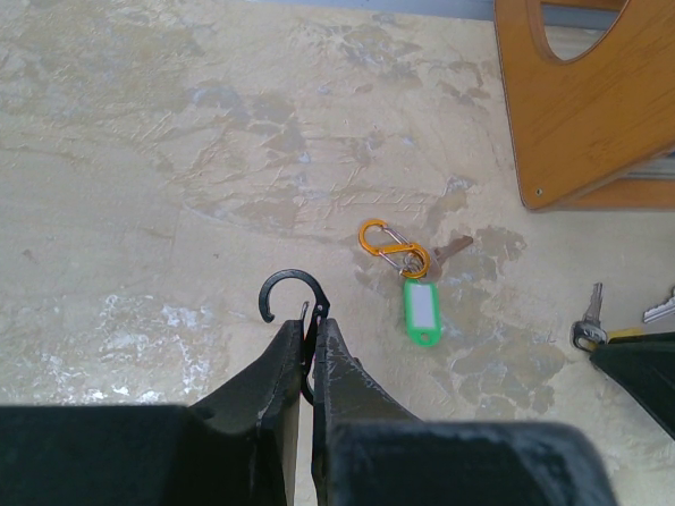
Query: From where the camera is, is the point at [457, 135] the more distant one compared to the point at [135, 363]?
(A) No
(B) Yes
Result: (B) Yes
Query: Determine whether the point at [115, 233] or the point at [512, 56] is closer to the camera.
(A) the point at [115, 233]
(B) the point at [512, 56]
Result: (A) the point at [115, 233]
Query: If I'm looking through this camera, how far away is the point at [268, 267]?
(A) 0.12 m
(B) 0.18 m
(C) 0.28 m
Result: (C) 0.28 m
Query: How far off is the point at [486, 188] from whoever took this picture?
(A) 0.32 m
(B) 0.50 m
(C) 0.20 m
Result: (A) 0.32 m
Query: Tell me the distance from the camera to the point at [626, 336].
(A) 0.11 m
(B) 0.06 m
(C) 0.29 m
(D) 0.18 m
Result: (C) 0.29 m
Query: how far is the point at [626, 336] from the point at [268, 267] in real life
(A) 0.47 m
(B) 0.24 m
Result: (B) 0.24 m
